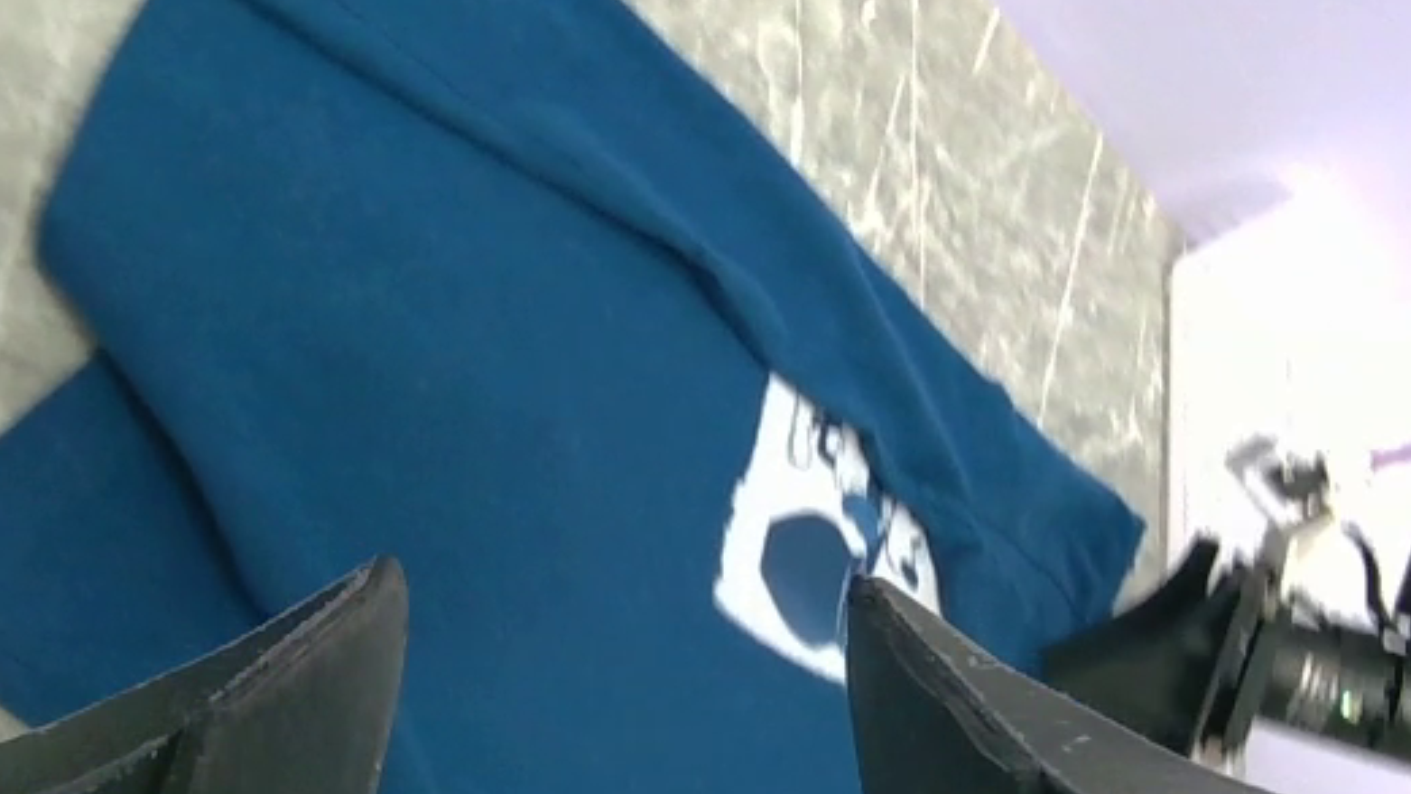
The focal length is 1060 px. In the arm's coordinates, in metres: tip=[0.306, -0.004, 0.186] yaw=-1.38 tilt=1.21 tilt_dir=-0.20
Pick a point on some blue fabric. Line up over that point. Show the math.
Blue fabric: at (442, 283)
Spot straight below the gripper: (166, 613)
Gap right in the picture ≈ 0.077 m
Gap up in the picture ≈ 0.107 m
Picture right, in the arm's axes = (cos(yaw), sin(yaw)) = (cos(-1.38), sin(-1.38)) = (0.190, -0.982)
Picture up, in the arm's axes = (-sin(yaw), cos(yaw)) = (0.982, 0.190)
Move = gap right * picture right + gap up * picture up = 0.077 * (0.190, -0.982) + 0.107 * (0.982, 0.190) = (0.120, -0.055) m
New position = tip + move = (0.306, -0.004) + (0.120, -0.055) = (0.426, -0.059) m
Length of the move = sqrt(0.120^2 + (-0.055)^2) = 0.132 m
Already lined up (within 0.02 m)? 0.132 >= 0.02, so no
